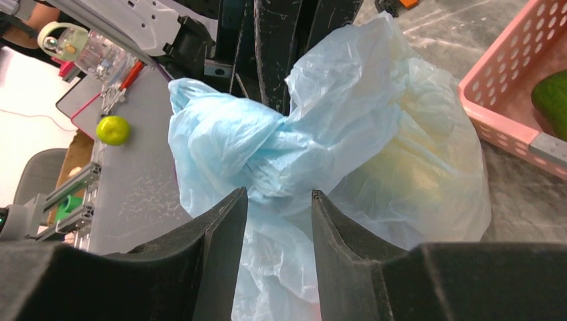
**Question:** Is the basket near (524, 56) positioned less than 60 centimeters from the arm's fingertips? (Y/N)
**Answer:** Y.

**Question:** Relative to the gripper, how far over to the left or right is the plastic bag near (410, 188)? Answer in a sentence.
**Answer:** The arm's lateral step to align the jaws with the plastic bag near (410, 188) is 8.4 centimeters right.

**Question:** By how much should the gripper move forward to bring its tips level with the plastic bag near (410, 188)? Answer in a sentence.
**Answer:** The forward offset of the plastic bag near (410, 188) from the gripper's fingertips along the approach axis is 2.3 centimeters.

